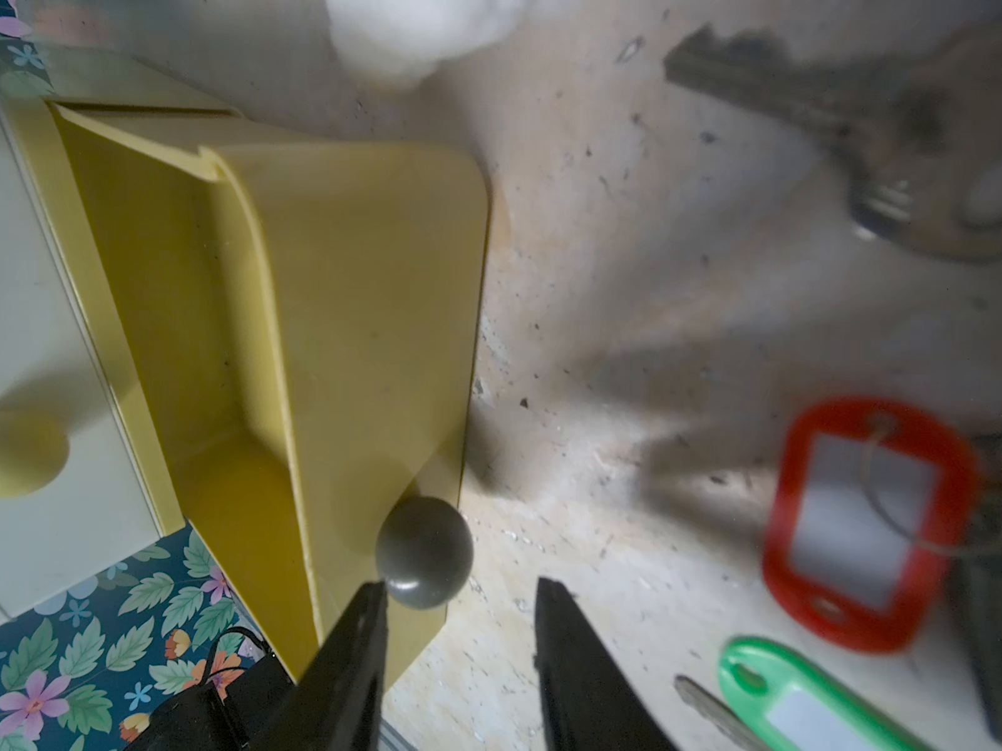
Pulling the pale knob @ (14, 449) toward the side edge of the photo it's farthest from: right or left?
right
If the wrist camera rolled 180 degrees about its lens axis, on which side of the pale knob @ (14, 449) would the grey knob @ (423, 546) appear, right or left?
left
